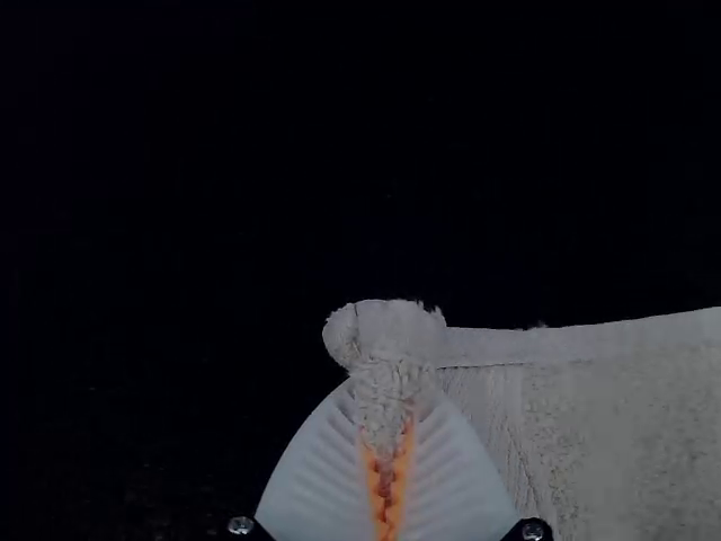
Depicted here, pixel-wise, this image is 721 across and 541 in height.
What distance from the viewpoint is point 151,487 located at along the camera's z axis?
0.14 metres

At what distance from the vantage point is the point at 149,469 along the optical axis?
146 millimetres
